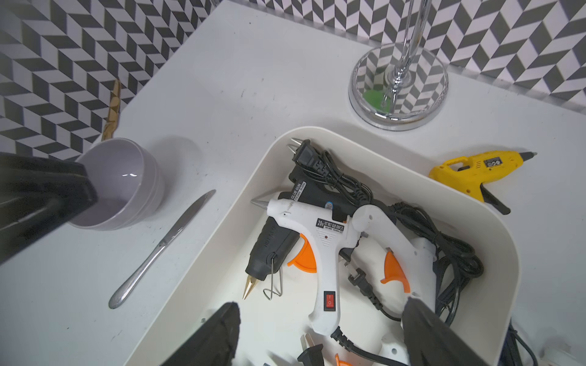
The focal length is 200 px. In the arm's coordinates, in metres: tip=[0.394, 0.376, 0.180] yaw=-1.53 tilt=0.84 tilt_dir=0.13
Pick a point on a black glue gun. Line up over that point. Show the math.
Black glue gun: at (272, 250)
Where the gripper would land: (317, 290)
Error right in the picture ≈ -0.050 m
Error up in the picture ≈ 0.035 m
Picture right, in the arm's axes = (cos(yaw), sin(yaw)) = (cos(-1.53), sin(-1.53)) = (0.041, -0.999)
Picture up, in the arm's axes = (-sin(yaw), cos(yaw)) = (0.999, 0.041)
Move = error right × picture right + error up × picture up = -0.050 × (0.041, -0.999) + 0.035 × (0.999, 0.041) = (0.033, 0.051) m
New position = tip + move = (0.394, 0.376) + (0.033, 0.051) = (0.427, 0.427) m
Distance to move = √(0.033² + 0.051²) = 0.061 m
Lined up before the move (within 0.02 m)? 0.061 ≥ 0.02, so no
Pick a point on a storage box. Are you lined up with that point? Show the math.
Storage box: at (222, 250)
Where the gripper would land: (317, 290)
Error right in the picture ≈ -0.108 m
Error up in the picture ≈ 0.034 m
Picture right, in the arm's axes = (cos(yaw), sin(yaw)) = (cos(-1.53), sin(-1.53)) = (0.041, -0.999)
Picture up, in the arm's axes = (-sin(yaw), cos(yaw)) = (0.999, 0.041)
Move = error right × picture right + error up × picture up = -0.108 × (0.041, -0.999) + 0.034 × (0.999, 0.041) = (0.030, 0.109) m
New position = tip + move = (0.394, 0.376) + (0.030, 0.109) = (0.424, 0.485) m
Distance to move = √(0.030² + 0.109²) = 0.113 m
Lined up (within 0.02 m)? 0.113 ≥ 0.02, so no
